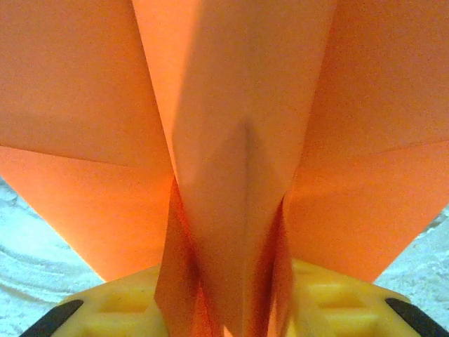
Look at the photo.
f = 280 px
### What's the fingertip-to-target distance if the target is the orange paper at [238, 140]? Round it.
0.05 m

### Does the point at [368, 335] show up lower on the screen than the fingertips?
yes

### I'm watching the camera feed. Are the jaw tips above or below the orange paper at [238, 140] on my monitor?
below

